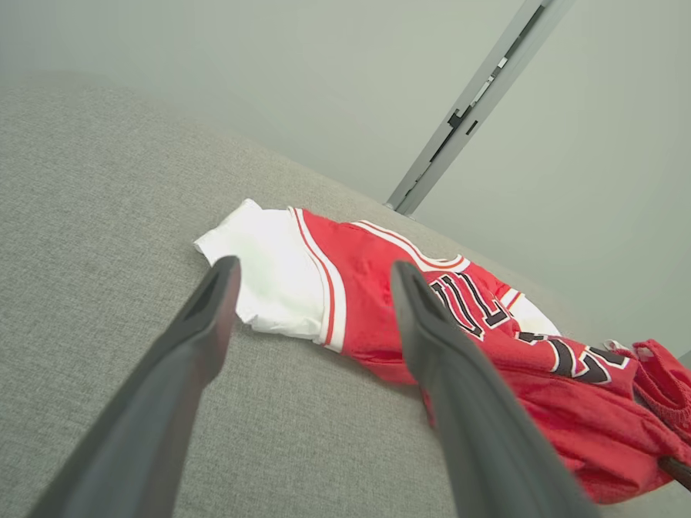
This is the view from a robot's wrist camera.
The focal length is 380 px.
**Question:** What is the distance between the spot at (x=172, y=351) and the garment at pixel (x=365, y=294), measured point to point? I need it in millimeters.
**Answer:** 220 mm

**Question:** how about the spot at (x=290, y=78), is it farther than 1000 mm from the camera
Yes or no?
**Answer:** no

**Question:** How far does the garment at pixel (x=365, y=294) lie from the point of view of this shot? I need it in millimeters.
**Answer:** 285 mm

**Question:** Need depth of the spot at (x=512, y=49) from the camera. I need it in millimeters.
**Answer:** 777 mm

